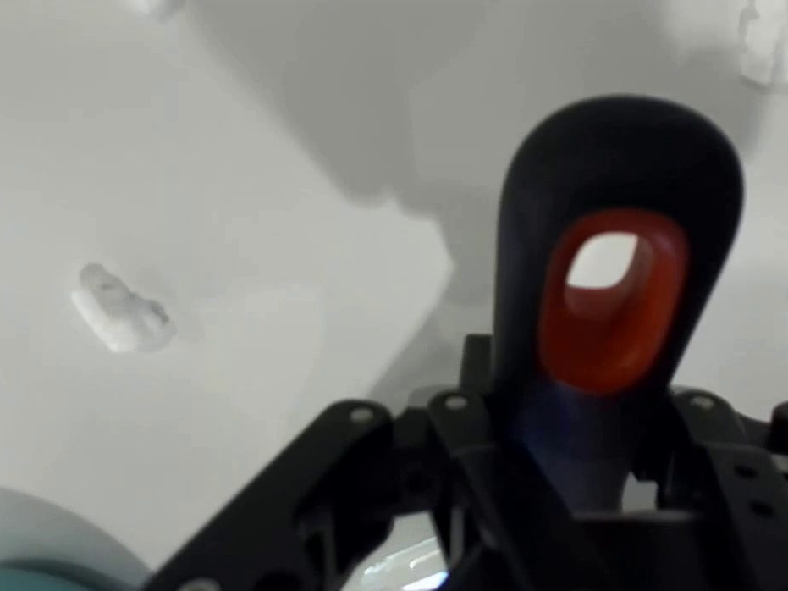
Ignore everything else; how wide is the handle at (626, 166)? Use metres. 0.04m
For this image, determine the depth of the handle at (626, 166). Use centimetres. 9cm
